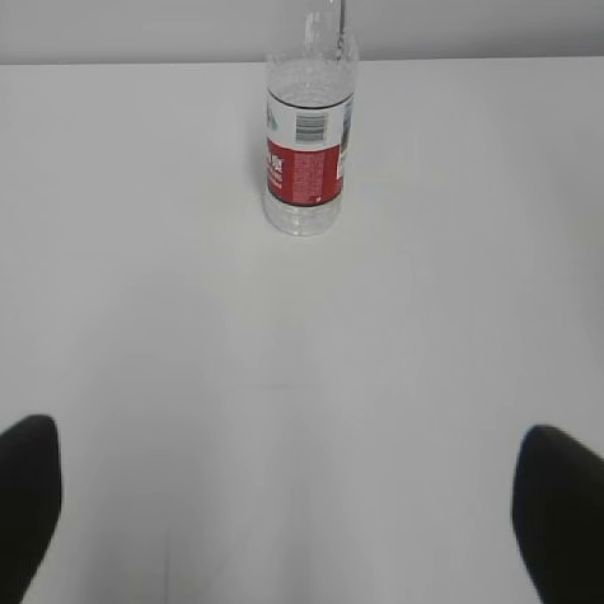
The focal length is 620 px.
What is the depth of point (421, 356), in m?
0.42
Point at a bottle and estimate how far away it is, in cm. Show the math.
Pixel: (314, 50)
Opposite edges: (267, 116), (349, 118)
Size in the image = sqrt((349 - 267)^2 + (118 - 116)^2) = 82 px
Physical size: about 5.7 cm
Distance from the camera = focal length * physical size / size in the image = 620 * 5.7 / 82 = 43.1 cm
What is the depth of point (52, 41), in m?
0.69
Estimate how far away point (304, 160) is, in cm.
44.5
